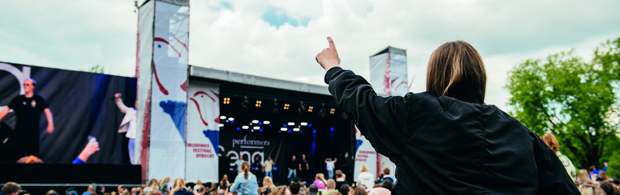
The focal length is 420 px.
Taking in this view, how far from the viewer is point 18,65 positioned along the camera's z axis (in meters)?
12.0

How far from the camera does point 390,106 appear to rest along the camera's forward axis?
1196 mm

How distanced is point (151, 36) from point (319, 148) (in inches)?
513

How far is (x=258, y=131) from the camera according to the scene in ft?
72.8

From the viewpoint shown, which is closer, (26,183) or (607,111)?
(26,183)

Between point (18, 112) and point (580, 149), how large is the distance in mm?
29611

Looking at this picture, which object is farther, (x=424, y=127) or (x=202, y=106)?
(x=202, y=106)

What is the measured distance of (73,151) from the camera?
1233 cm

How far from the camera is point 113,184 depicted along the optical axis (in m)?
11.6

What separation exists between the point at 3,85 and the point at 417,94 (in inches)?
540

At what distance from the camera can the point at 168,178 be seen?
12.4 metres

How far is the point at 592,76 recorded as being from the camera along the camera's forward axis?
25953 millimetres

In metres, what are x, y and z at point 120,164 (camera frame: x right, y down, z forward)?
(-5.47, 1.92, 12.22)

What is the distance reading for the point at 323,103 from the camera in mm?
19156

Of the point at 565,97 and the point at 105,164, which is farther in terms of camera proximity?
the point at 565,97

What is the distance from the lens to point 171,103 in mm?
13469

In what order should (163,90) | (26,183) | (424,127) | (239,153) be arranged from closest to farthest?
1. (424,127)
2. (26,183)
3. (163,90)
4. (239,153)

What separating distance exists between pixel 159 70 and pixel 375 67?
1029 cm

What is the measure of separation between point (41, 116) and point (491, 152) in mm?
13677

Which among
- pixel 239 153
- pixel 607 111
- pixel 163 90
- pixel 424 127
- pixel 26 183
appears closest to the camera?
pixel 424 127

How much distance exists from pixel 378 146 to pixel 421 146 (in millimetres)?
126

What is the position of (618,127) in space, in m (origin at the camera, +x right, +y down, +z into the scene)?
(18.36, 1.81, 25.17)

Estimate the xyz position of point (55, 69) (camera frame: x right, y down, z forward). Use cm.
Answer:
(-754, -82, 1252)
